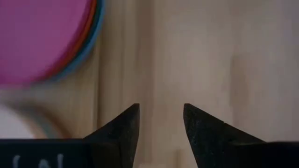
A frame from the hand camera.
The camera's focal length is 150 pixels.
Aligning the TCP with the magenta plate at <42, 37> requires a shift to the left.
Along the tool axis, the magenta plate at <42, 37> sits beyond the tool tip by 0.056 m.
